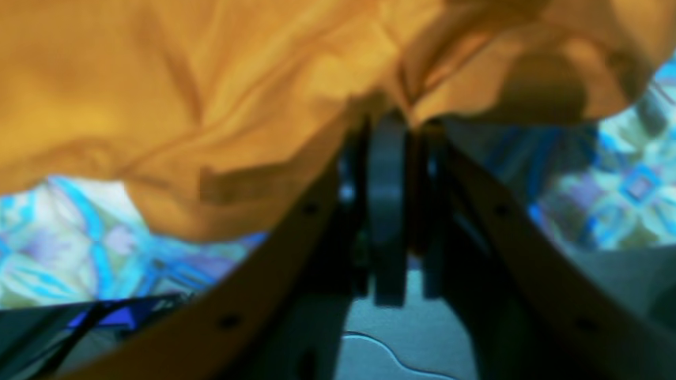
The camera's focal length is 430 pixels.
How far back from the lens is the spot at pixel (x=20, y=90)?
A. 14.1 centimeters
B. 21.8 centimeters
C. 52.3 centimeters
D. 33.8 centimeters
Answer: A. 14.1 centimeters
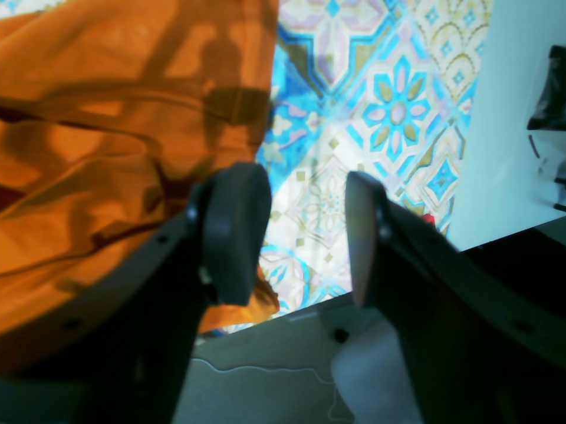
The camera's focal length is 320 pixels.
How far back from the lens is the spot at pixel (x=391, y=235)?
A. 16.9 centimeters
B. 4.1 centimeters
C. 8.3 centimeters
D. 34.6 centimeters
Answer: C. 8.3 centimeters
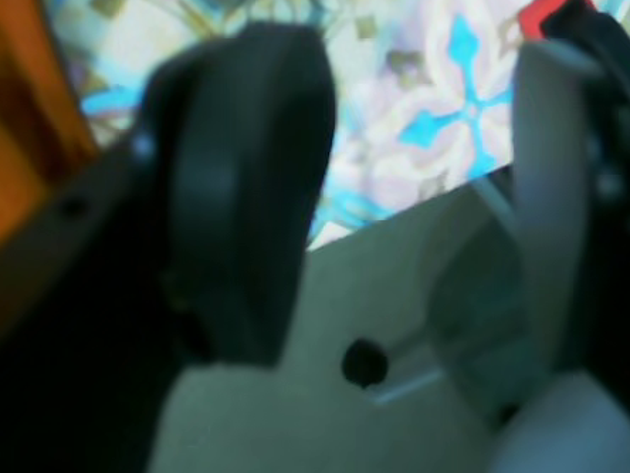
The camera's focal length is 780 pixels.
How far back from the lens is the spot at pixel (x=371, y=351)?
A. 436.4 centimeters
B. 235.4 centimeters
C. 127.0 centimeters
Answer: C. 127.0 centimeters
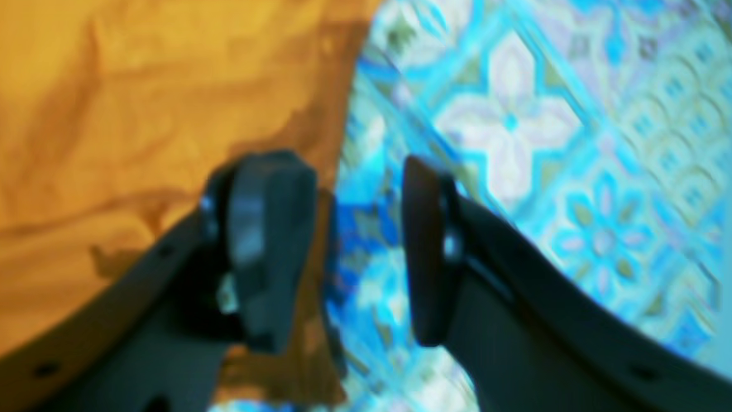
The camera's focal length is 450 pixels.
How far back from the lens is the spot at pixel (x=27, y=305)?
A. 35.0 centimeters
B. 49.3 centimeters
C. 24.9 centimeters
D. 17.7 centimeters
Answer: D. 17.7 centimeters
